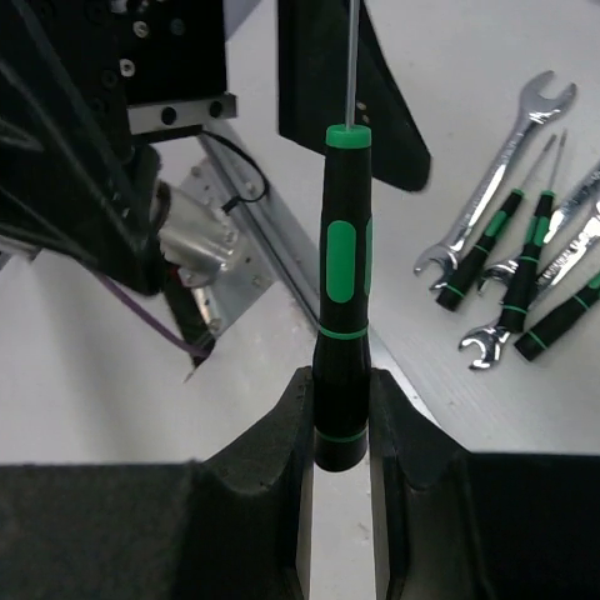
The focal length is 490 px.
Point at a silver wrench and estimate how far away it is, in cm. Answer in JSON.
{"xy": [536, 109], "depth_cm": 35.7}
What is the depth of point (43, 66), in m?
0.101
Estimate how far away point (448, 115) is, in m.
0.399
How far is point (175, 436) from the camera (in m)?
0.455
